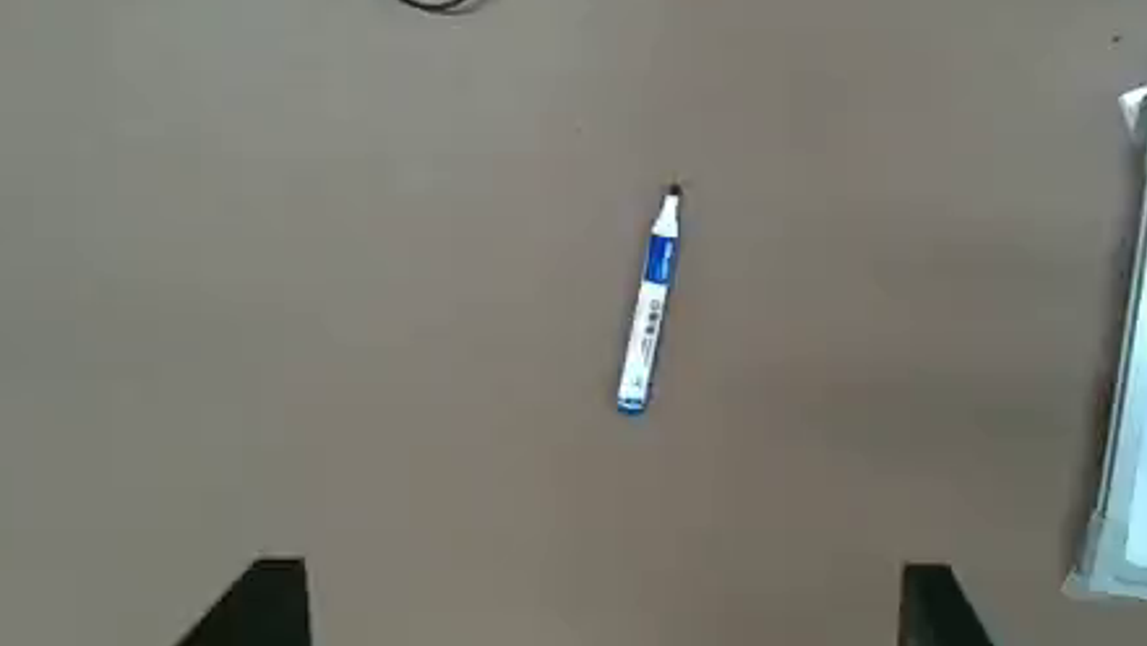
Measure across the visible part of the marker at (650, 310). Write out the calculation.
Actual size ≈ 13.5 cm
Edges: (629, 412), (676, 185)
Size in pixels = √((676 - 629)² + (412 - 185)²) = 232 px
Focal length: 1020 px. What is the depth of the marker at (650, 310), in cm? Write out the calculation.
Distance from the camera = focal length × actual size / size in pixels = 1020 × 13.5 / 232 = 59.4 cm
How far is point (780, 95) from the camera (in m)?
0.582
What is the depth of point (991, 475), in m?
0.601
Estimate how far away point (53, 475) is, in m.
0.620
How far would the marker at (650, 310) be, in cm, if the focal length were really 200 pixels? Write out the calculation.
Distance from the camera = focal length × actual size / size in pixels = 200 × 13.5 / 232 = 11.6 cm
